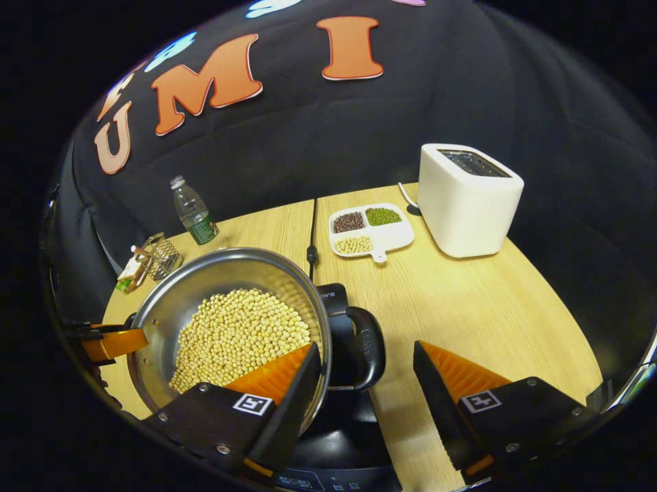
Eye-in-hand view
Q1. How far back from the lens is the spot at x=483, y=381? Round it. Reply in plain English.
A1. It's 7 cm away.

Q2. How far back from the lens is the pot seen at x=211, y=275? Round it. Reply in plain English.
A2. It's 25 cm away.

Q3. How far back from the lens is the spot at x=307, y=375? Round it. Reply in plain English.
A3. It's 10 cm away.

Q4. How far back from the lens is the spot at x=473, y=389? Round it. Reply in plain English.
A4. It's 6 cm away.

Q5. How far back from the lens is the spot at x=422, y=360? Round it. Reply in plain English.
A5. It's 11 cm away.

